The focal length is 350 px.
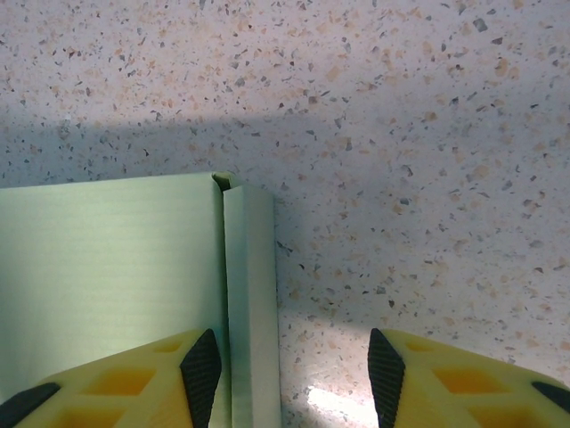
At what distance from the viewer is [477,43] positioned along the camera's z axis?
0.113 metres

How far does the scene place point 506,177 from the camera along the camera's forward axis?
112 mm

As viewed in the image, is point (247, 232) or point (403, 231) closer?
point (247, 232)

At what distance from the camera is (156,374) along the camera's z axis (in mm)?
67

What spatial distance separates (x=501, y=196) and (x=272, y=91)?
0.087 meters

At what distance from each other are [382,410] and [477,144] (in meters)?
0.086

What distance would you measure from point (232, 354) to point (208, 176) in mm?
49

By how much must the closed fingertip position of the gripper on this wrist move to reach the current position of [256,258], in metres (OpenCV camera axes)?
(-0.010, -0.023, 0.011)

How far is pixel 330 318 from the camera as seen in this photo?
4.94 inches

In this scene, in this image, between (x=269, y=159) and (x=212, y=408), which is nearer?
(x=212, y=408)

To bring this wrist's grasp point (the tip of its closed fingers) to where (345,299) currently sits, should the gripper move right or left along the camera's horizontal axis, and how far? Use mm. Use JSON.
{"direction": "right", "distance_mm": 20}

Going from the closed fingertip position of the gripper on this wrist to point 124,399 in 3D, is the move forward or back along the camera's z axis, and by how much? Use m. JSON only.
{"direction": "back", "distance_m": 0.035}

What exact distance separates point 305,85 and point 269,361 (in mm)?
97

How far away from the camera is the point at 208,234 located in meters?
0.095

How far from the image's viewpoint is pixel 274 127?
0.129 m

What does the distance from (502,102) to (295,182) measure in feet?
0.239

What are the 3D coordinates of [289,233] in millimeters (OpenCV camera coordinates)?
(1, 6, 129)

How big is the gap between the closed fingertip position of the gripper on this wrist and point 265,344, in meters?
0.021

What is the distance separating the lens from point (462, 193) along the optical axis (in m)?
0.115

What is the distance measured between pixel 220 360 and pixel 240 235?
0.036 meters

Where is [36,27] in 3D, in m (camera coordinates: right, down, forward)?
(-0.111, -0.085, 0.154)

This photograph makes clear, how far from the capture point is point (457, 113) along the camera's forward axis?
115mm

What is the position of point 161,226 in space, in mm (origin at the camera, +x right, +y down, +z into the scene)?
(-35, 2, 98)

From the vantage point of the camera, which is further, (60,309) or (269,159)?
(269,159)

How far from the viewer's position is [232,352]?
0.095 m
